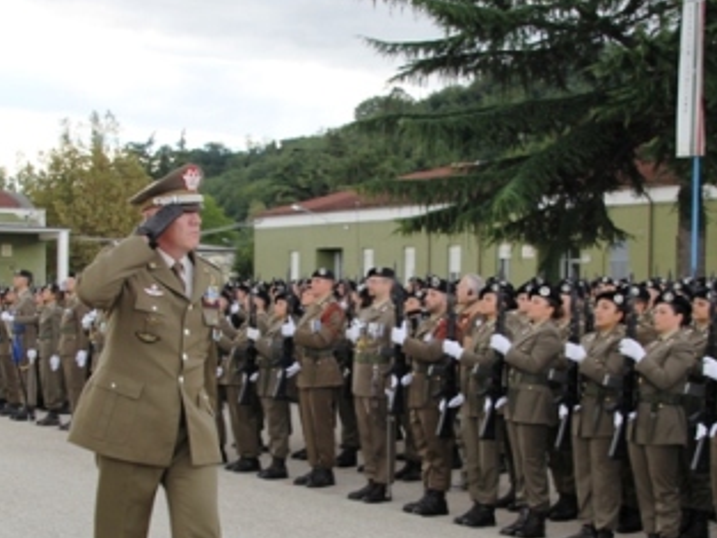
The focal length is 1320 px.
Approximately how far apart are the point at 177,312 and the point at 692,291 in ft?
18.5

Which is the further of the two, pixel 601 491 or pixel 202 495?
pixel 601 491

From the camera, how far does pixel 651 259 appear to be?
35.6m

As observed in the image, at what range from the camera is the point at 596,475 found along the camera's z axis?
349 inches

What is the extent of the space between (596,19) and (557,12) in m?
0.75

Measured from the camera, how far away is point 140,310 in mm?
5467

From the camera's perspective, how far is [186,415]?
17.9 ft

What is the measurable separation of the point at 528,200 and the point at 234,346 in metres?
12.8

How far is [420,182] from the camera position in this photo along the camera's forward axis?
26.8 m

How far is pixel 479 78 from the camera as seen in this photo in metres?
26.9

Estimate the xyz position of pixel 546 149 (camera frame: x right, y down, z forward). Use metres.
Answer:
(3.59, -2.27, 25.29)

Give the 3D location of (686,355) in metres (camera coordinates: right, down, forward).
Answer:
(2.08, 0.55, 8.42)

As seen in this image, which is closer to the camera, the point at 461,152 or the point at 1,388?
the point at 1,388

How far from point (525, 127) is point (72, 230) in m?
42.0

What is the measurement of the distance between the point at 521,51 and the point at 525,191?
293 centimetres

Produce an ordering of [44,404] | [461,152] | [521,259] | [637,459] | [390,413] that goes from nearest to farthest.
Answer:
[637,459]
[390,413]
[44,404]
[461,152]
[521,259]

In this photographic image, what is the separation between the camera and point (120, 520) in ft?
17.9

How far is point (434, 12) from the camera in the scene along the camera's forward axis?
24.3 meters

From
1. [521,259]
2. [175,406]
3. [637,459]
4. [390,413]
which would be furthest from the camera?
[521,259]

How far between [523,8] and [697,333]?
55.1ft

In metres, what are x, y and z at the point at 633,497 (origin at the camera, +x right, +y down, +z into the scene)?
(2.07, 1.72, 9.93)

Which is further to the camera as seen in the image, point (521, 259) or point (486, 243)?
point (521, 259)

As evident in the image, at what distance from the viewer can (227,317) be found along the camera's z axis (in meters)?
14.4
